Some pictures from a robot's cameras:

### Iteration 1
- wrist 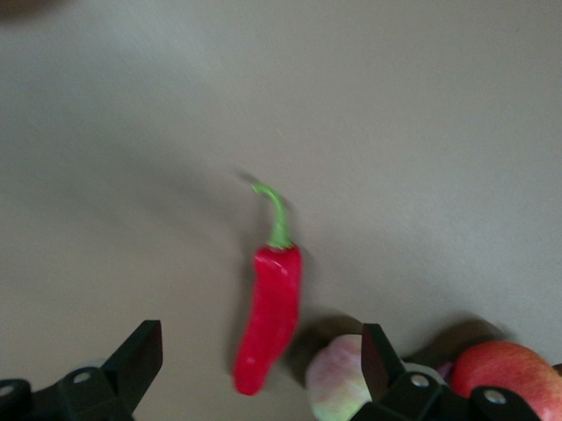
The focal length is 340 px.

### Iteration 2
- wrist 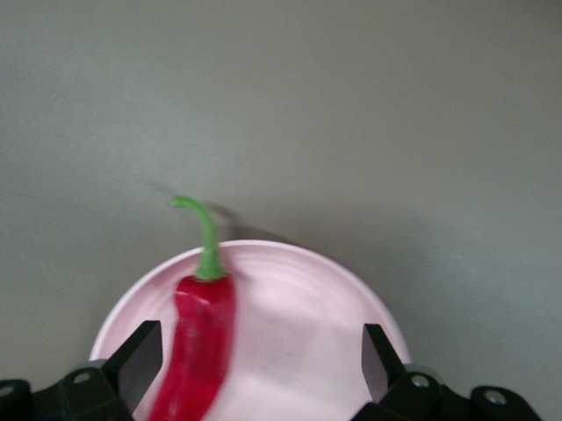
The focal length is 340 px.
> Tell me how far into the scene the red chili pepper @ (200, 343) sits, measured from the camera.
approximately 19.0 centimeters

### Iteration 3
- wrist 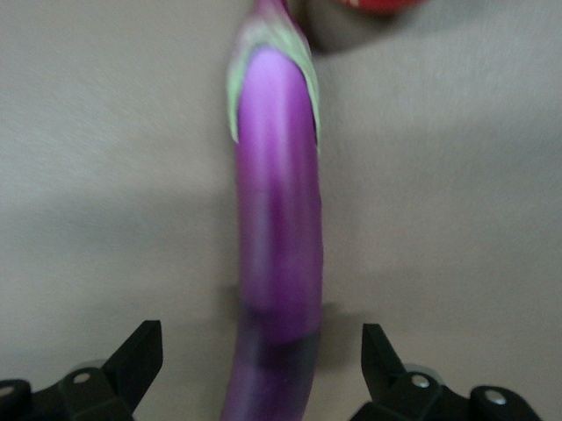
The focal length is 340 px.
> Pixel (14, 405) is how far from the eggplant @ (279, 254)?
approximately 9.1 centimeters
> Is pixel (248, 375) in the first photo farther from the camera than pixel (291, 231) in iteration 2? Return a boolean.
true
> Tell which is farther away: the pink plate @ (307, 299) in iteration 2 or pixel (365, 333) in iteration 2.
the pink plate @ (307, 299) in iteration 2
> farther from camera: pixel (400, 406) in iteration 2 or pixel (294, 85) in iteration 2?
pixel (294, 85) in iteration 2
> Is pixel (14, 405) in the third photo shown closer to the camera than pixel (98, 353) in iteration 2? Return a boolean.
true
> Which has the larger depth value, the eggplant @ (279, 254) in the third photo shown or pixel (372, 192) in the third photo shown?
pixel (372, 192) in the third photo shown
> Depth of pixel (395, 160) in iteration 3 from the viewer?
approximately 15.9 centimeters
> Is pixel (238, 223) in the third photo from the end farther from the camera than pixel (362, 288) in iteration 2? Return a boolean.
true
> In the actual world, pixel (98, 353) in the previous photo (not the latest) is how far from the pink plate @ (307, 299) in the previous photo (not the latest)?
approximately 13.1 centimeters
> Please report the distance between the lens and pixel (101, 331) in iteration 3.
approximately 18.1 centimeters
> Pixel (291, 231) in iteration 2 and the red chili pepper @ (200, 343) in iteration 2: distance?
approximately 8.8 centimeters
